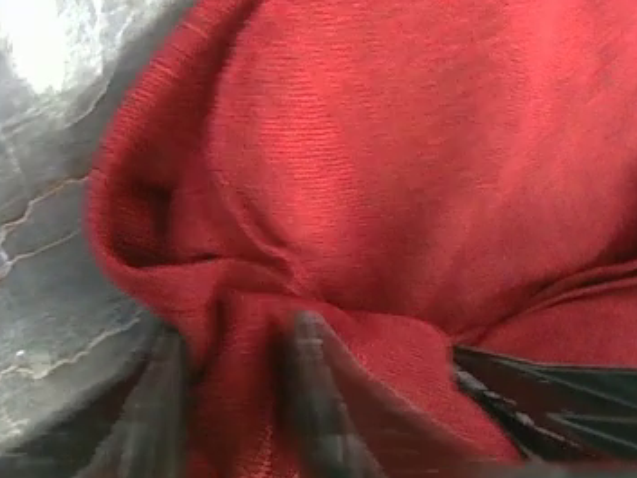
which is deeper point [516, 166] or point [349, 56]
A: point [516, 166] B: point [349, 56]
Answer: A
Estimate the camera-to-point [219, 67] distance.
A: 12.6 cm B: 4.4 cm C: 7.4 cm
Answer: A
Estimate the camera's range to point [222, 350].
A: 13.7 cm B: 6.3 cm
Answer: A
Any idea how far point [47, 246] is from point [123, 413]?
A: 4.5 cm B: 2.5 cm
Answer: A
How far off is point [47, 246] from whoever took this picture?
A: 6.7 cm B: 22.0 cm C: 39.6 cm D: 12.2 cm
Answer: D
